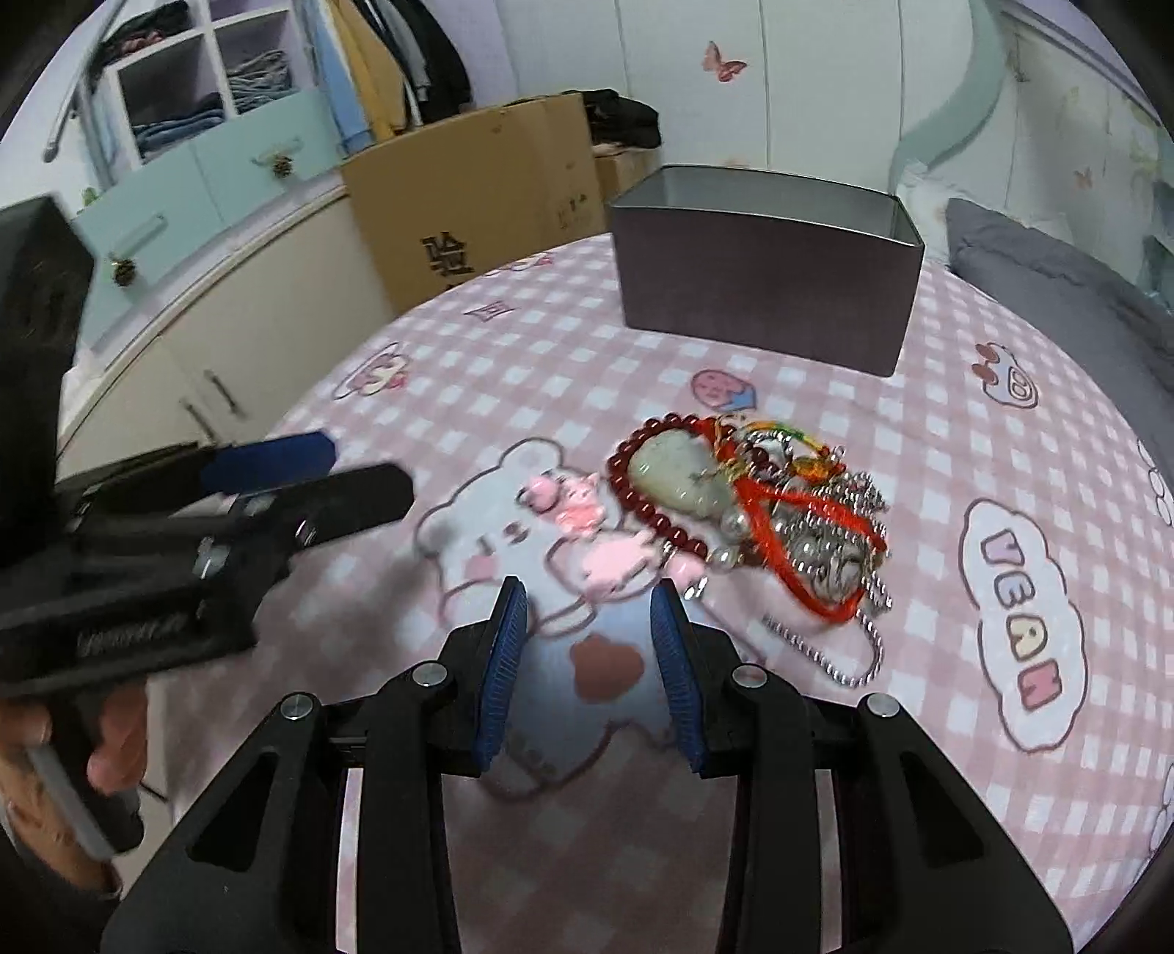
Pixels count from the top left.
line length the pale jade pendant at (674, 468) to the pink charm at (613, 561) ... 3.9 cm.
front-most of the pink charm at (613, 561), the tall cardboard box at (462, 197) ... The pink charm.
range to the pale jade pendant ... 15.5 cm.
